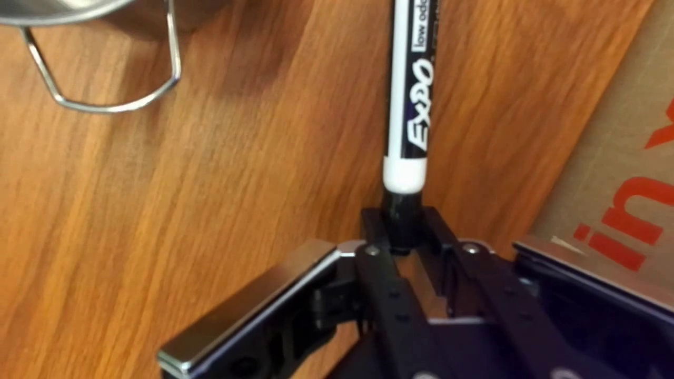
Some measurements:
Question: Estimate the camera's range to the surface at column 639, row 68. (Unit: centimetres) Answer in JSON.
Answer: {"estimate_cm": 15.4}

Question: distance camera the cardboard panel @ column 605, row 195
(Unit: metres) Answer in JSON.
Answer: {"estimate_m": 0.154}

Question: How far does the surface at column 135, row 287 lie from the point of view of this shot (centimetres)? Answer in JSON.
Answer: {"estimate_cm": 17.3}

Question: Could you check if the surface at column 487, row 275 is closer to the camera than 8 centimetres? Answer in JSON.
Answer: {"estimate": false}

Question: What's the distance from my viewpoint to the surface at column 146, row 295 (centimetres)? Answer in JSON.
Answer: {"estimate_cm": 17.4}

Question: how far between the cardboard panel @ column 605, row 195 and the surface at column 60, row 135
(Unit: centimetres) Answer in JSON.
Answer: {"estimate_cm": 21.8}

